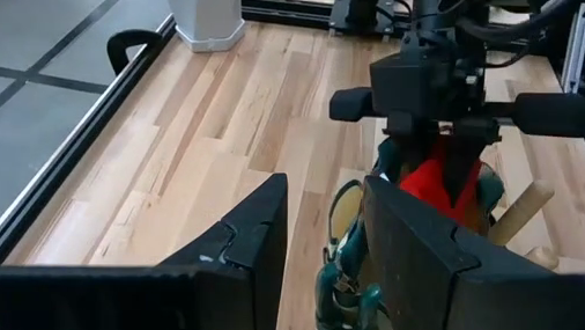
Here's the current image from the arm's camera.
Q: Euclidean distance, fingertips → the stiff wooden tool handle near (537, 195) in cm?
A: I'd put it at 28.5 cm.
